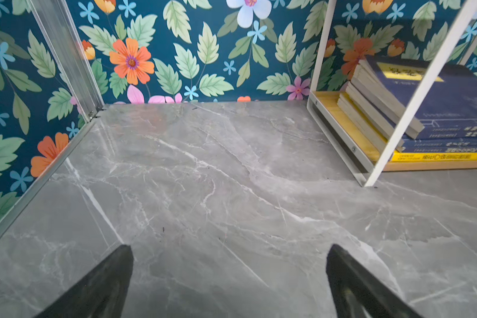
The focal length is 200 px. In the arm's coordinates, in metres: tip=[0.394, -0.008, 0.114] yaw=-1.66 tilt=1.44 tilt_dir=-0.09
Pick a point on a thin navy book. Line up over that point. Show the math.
Thin navy book: pixel (460, 116)
Spot straight below the gripper: below the image
Error right in the image: about 0.258 m
Error up in the image: about 0.146 m
Image right, in the arm's axes = (cos(yaw), sin(yaw)) = (cos(-1.66), sin(-1.66)) = (-0.089, -0.996)
Image up, in the arm's axes = (-sin(yaw), cos(yaw)) = (0.996, -0.089)
Move = error right * image right + error up * image up = 0.258 * (-0.089, -0.996) + 0.146 * (0.996, -0.089) = (0.122, -0.270) m
Target = tip + move = (0.394, -0.008) + (0.122, -0.270) = (0.516, -0.278) m
Distance to move = sqrt(0.122^2 + (-0.270)^2) = 0.296 m
Already lined up (within 0.02 m)? 0.296 >= 0.02, so no
